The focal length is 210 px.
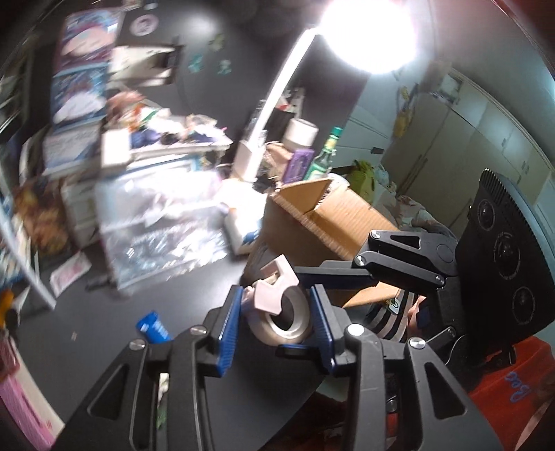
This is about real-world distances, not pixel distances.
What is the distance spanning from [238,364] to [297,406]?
0.104m

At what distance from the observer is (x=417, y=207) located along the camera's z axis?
53.59 inches

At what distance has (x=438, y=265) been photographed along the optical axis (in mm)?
120

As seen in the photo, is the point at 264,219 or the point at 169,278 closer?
the point at 264,219

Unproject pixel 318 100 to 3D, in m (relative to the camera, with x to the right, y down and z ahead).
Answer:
(0.132, -0.425, 0.569)

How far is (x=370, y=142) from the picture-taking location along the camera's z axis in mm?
1224

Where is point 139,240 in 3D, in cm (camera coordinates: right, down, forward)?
(-20.8, 0.9, 27.4)

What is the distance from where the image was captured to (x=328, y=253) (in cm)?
21.0

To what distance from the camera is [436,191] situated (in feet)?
6.711

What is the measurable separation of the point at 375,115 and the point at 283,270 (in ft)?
4.751

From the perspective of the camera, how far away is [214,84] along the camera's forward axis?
0.417m

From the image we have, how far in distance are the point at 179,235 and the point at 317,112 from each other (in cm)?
55.2

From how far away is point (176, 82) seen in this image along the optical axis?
0.347 metres

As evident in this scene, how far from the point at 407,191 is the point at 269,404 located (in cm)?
279.6

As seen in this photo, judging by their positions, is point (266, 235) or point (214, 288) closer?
point (266, 235)

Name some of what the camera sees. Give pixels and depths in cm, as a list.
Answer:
- dark table (104,312): 21.5 cm
- open cardboard box (333,215): 36.8 cm
- green bottle (326,156): 52.7 cm
- pale pink dispenser (278,286): 11.8 cm
- blue cap (153,326): 22.8 cm
- white desk lamp (271,104): 40.2 cm

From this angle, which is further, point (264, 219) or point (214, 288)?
point (214, 288)

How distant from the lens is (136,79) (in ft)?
0.922
